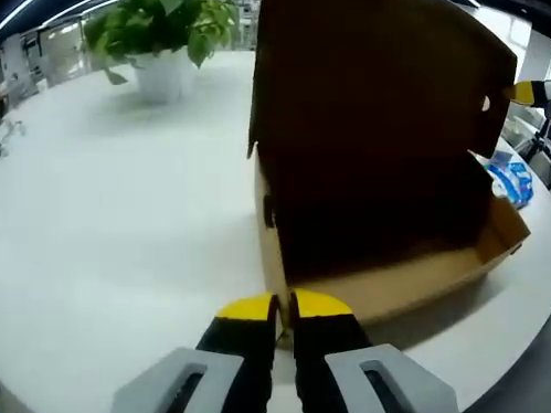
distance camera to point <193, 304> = 0.187 metres
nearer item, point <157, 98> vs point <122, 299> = point <122, 299>
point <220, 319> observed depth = 0.085 metres
